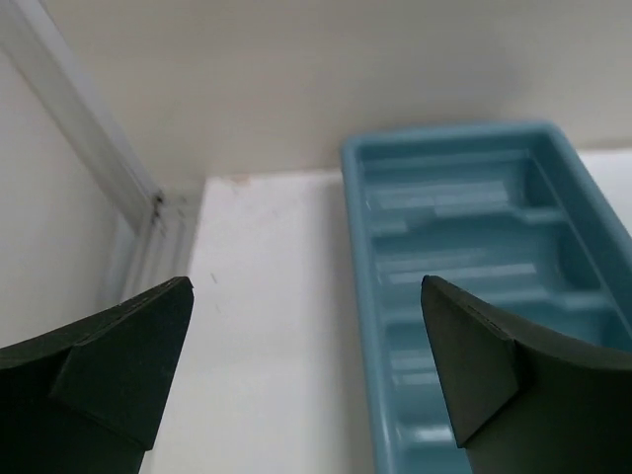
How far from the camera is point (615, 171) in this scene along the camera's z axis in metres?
0.58

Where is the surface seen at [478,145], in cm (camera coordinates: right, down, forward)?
(22.5, -13.6, 54.2)

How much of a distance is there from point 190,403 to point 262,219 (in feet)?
0.88

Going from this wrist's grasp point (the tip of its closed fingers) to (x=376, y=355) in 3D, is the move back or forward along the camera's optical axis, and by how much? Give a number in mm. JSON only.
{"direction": "forward", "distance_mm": 206}

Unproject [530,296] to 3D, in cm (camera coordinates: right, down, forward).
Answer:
(21.8, 5.6, 39.4)

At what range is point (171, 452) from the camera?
40.2 cm

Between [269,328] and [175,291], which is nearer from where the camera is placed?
[175,291]

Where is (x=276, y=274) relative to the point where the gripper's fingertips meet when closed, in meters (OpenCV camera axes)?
(-0.052, 0.026, 0.372)

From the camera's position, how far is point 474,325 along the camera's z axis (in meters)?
0.10

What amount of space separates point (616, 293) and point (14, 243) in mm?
661

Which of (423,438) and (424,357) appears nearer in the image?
(423,438)

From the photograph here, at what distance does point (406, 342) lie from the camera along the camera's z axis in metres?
0.42

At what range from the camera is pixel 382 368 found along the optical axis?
34.8 centimetres

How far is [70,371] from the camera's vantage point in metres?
0.08

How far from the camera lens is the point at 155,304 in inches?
4.67

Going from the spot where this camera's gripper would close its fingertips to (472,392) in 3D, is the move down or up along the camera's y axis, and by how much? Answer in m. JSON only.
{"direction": "down", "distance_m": 0.024}

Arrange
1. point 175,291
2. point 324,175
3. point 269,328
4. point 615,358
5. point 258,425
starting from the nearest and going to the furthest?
point 615,358 < point 175,291 < point 258,425 < point 269,328 < point 324,175

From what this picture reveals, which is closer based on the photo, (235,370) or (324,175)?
(235,370)

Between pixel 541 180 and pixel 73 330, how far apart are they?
0.57 m

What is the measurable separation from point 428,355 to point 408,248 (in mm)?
136

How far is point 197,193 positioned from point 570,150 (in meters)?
0.55

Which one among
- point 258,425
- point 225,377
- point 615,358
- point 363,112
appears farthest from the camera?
point 363,112

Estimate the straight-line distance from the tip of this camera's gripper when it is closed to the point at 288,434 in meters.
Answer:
0.32

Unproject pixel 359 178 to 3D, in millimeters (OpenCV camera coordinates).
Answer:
(54, -85, 511)

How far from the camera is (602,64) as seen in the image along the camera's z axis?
1.644ft

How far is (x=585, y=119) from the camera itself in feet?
1.88
